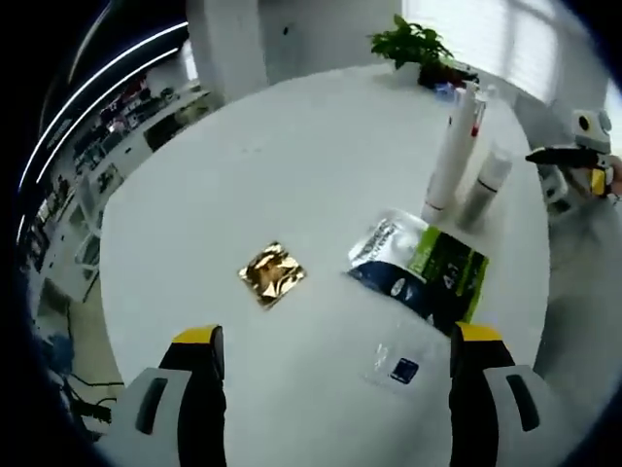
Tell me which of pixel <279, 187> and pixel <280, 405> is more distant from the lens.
pixel <279, 187>
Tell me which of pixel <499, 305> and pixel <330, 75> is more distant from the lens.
pixel <330, 75>
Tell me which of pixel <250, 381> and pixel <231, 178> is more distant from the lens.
pixel <231, 178>
